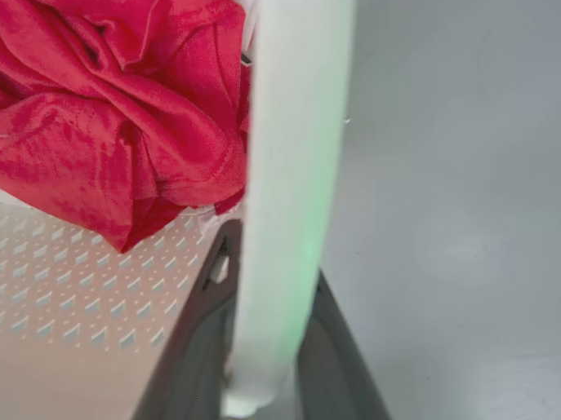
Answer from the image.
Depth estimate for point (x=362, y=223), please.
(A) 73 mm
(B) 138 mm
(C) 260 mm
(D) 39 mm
C

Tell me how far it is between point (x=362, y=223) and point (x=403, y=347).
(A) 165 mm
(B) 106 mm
B

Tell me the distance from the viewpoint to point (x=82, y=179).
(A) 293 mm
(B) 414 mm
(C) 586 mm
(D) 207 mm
D

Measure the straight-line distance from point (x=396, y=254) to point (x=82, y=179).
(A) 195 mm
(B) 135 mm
A

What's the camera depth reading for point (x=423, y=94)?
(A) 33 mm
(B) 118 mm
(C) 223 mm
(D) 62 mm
C

